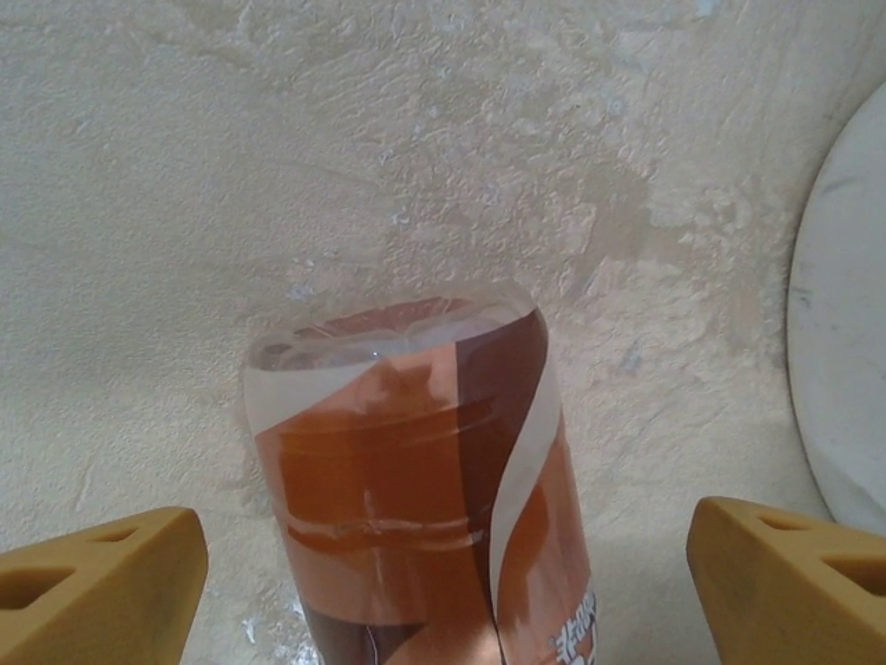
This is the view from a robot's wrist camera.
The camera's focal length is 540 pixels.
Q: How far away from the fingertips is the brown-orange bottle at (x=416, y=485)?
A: roughly 20 millimeters
